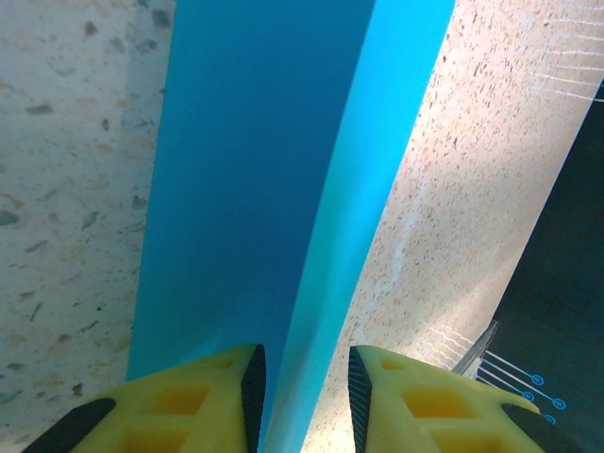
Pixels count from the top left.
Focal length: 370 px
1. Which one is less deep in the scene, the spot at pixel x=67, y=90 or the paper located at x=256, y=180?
The spot at pixel x=67, y=90.
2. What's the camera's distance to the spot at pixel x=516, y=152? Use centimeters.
26.9cm.
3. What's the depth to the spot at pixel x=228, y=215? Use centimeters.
8.3cm.
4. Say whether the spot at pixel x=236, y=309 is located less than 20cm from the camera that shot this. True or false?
True.
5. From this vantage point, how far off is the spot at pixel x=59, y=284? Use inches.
2.6in.
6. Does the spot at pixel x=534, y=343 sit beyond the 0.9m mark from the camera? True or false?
False.
